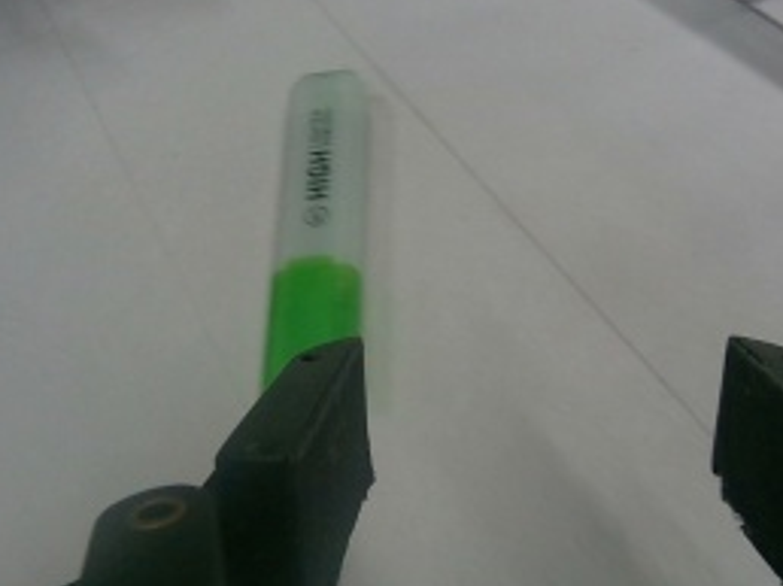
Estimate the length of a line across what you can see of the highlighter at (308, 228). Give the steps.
Physical size ≈ 2.4 cm
Endpoints: (277, 226), (365, 234)
Size in the image = √((365 - 277)² + (234 - 226)²) = 88 px
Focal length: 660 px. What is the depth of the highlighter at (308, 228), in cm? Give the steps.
Distance from the camera = focal length · physical size / size in the image = 660 · 2.4 / 88 = 18.0 cm
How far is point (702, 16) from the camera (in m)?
0.239
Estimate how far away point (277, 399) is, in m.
0.081
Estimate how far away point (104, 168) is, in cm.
22.3
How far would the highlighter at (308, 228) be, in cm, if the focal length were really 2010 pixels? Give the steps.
Distance from the camera = focal length · physical size / size in the image = 2010 · 2.4 / 88 = 54.8 cm
